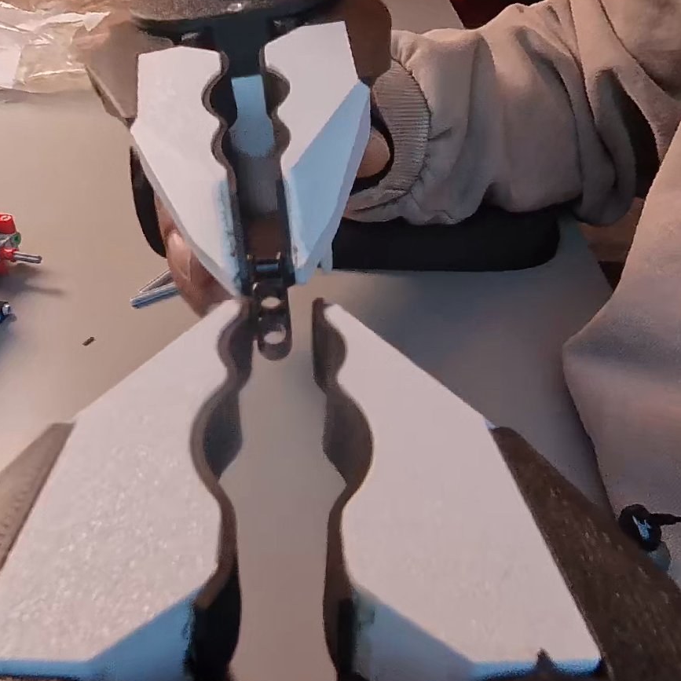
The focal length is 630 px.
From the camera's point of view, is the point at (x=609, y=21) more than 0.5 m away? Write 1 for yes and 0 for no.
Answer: 0
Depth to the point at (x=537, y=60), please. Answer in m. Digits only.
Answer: 0.363
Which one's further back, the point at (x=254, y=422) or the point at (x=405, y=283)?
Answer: point at (x=405, y=283)
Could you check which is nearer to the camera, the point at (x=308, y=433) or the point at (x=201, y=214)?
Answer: point at (x=201, y=214)
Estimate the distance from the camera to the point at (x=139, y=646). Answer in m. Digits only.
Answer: 0.063
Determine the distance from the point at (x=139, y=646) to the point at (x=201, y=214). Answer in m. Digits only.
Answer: 0.103
